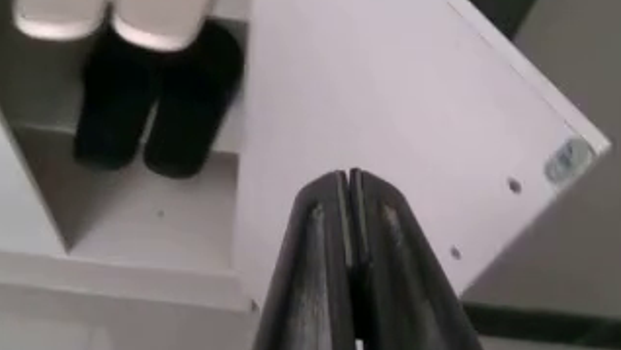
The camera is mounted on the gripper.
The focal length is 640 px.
### Taking depth into account, what's the distance between the spot at pixel <118, 153> and the spot at pixel <227, 55>?
around 0.167 m

### Is the spot at pixel <118, 153> or is the spot at pixel <207, 176> the farther one from the camera?
the spot at pixel <207, 176>

### camera to the spot at pixel <196, 157> distance pls
around 0.740 m

### How far is the spot at pixel <90, 194> from where the picture was taken?
around 0.946 m

### Work out how far the spot at pixel <227, 55> is from the camera's viewpoint.
around 0.742 m

### The spot at pixel <196, 157> is how far from the spot at pixel <90, 194>?
around 0.289 m

